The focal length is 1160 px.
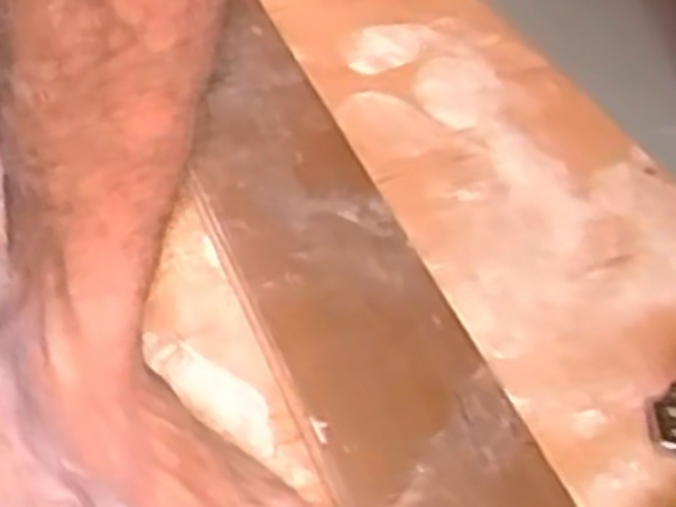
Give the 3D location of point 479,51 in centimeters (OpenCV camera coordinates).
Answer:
(9.4, -14.0, 83.0)

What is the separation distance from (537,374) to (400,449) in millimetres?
96

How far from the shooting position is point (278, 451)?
57.6 cm

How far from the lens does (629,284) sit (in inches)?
27.09

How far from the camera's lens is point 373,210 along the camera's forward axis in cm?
66.4

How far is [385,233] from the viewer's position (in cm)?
65.6

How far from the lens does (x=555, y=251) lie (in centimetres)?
69.0

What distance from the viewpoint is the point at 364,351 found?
60.8 cm

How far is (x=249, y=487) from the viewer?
0.522m

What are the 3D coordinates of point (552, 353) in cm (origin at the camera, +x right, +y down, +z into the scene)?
(10.9, 5.2, 63.1)

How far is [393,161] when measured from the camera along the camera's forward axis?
28.67 inches

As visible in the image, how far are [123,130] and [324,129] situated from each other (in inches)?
13.41

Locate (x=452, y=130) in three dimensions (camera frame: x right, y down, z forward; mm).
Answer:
(71, -78, 765)

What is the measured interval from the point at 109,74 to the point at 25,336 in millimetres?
157

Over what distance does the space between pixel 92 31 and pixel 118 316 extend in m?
0.144

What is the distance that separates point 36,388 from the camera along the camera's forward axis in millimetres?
495

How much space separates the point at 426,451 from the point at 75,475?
168 mm
